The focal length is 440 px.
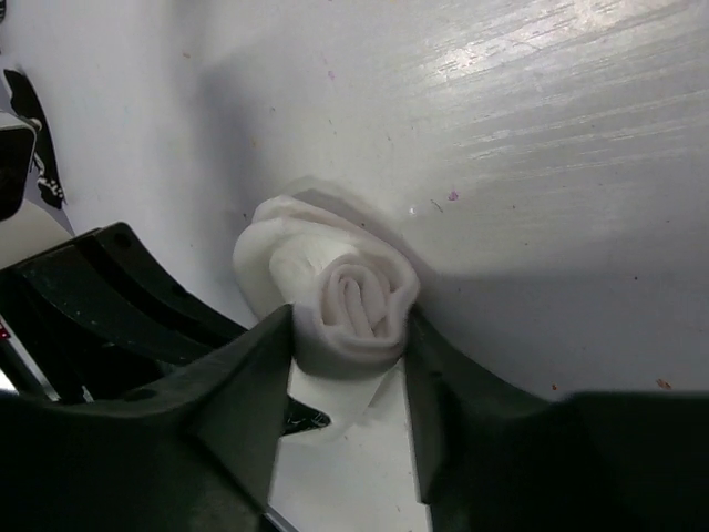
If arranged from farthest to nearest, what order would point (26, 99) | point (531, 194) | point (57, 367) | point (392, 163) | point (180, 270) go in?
1. point (26, 99)
2. point (180, 270)
3. point (57, 367)
4. point (392, 163)
5. point (531, 194)

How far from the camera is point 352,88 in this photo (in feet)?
0.428

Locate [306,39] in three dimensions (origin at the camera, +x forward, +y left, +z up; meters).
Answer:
(0.136, 0.018, 0.070)

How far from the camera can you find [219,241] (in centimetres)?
24.6

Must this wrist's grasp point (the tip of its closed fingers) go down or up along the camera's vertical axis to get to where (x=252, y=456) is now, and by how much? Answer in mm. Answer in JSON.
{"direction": "down", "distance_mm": 21}

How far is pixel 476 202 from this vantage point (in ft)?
0.379

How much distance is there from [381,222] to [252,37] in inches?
3.22

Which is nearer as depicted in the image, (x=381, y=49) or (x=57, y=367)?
(x=381, y=49)

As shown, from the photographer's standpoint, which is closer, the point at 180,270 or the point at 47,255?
the point at 47,255

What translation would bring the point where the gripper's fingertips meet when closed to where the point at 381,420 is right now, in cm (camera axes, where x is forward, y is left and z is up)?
(4.7, -1.3, -5.2)

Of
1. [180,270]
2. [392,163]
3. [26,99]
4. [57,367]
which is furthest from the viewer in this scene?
[26,99]

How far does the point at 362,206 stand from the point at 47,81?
0.397m

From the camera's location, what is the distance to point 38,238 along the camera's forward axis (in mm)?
176

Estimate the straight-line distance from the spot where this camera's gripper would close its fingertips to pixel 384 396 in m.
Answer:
0.055

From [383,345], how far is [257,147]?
100mm

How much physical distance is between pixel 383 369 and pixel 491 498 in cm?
9.0

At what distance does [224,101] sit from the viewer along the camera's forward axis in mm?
185

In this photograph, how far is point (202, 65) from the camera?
0.613 ft

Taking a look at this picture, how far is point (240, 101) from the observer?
17.5 centimetres

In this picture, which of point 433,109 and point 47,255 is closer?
point 433,109

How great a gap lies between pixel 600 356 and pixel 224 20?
16.9 centimetres

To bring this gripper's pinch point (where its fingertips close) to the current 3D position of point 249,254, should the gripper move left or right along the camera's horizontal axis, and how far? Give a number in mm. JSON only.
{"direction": "left", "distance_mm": 42}

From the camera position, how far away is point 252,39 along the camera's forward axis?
15.5cm

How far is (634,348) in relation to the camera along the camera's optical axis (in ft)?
0.329

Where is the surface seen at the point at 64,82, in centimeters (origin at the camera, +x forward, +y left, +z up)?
(34.7, 24.1, 14.6)

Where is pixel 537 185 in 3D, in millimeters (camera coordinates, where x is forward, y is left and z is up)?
(102, -41, 18)

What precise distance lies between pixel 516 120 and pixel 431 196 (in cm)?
3.4
